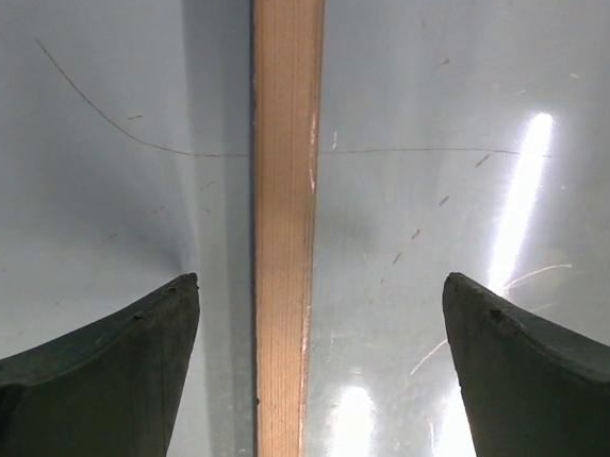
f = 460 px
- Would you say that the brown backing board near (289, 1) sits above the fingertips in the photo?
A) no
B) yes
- B) yes
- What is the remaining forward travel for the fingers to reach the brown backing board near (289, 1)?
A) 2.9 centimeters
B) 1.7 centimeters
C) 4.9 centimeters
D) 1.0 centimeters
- C) 4.9 centimeters
